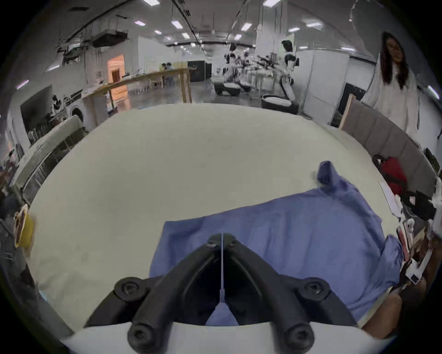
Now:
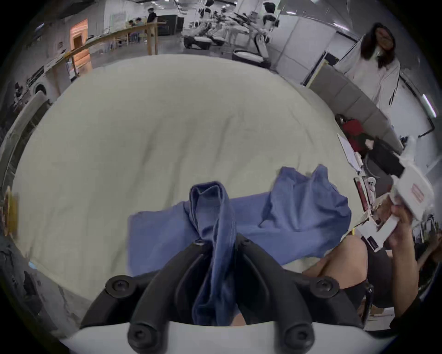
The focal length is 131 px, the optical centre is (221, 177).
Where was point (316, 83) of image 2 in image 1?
[348, 122]
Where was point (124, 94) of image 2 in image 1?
[163, 152]
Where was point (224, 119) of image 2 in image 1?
[284, 200]
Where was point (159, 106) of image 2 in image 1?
[208, 179]
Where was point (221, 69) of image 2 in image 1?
[264, 124]
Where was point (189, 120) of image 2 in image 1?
[247, 205]
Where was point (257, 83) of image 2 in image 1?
[302, 139]
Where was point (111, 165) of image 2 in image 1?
[154, 259]
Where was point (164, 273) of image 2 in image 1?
on the gripper
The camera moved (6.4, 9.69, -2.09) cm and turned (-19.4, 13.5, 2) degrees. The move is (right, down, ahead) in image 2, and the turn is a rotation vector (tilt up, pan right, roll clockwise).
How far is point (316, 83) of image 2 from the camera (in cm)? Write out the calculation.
In image 1: (348, 122)
Lens distortion: too large to triangulate
Depth by eye ≈ 77.1 cm
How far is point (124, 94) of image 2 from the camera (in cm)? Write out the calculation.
In image 1: (163, 152)
Lens distortion: too large to triangulate
Depth by eye ≈ 29.3 cm
